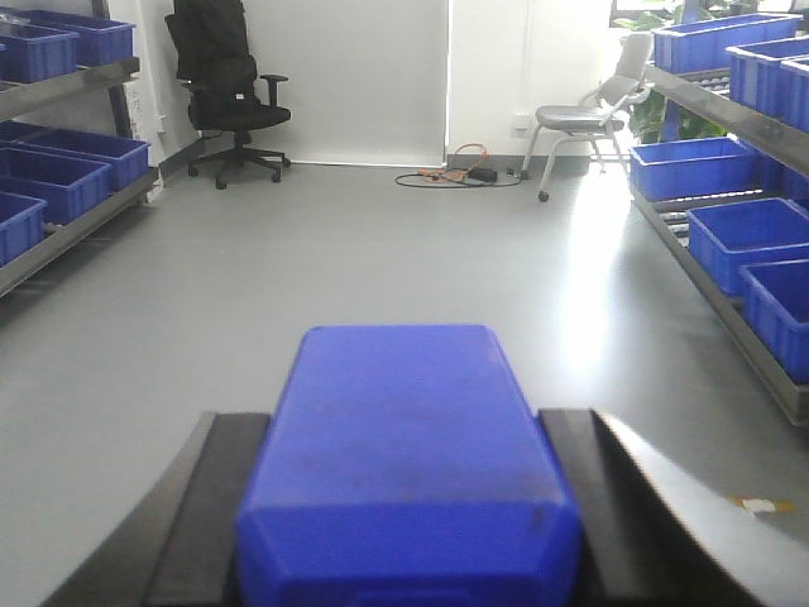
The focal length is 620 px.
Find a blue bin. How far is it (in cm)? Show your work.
Pixel: (408, 486)
Opposite edges: (255, 465), (558, 465)
Size in the image = 558 − 255 = 303 px
Real size ≈ 4.0 cm
Depth = focal length × real size ÷ size in the image = 620 × 4.0 ÷ 303 = 8.2 cm
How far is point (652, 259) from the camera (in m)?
2.666
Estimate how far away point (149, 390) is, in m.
1.846
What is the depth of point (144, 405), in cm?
178.4
